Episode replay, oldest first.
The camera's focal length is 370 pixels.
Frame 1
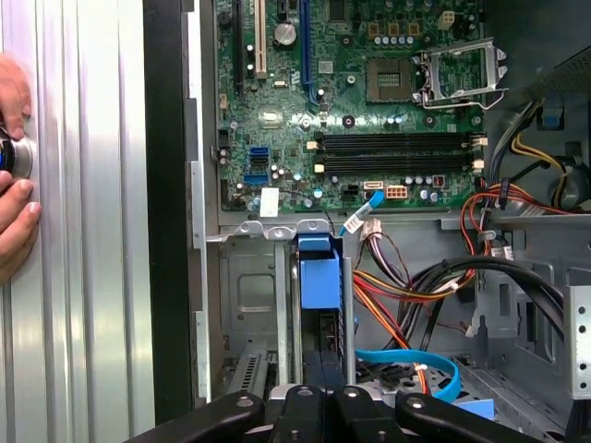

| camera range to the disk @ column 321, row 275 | 8 inches |
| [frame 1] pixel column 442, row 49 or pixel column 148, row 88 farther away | pixel column 442, row 49 |
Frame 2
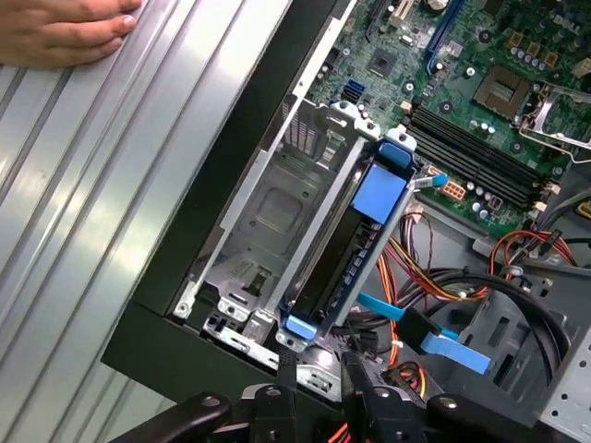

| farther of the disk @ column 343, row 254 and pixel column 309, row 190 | pixel column 309, row 190 |
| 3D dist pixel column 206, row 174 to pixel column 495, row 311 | 10 inches |
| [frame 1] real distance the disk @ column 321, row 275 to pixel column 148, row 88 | 5 inches |
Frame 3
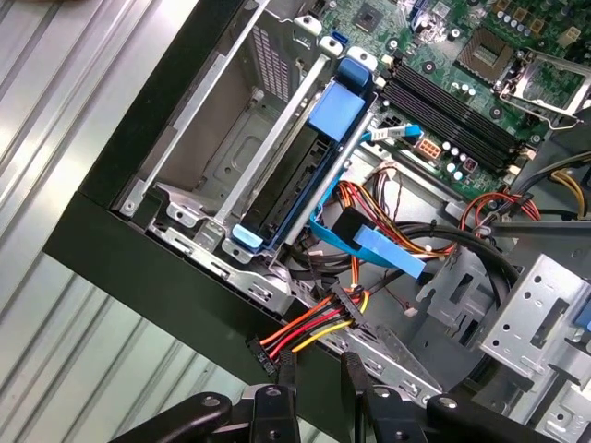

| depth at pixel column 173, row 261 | 7 inches |
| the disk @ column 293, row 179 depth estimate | 8 inches |
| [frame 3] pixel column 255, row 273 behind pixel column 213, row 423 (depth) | 3 inches |
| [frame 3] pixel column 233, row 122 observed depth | 13 inches |
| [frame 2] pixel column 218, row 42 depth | 14 inches |
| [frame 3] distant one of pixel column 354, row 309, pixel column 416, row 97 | pixel column 416, row 97 |
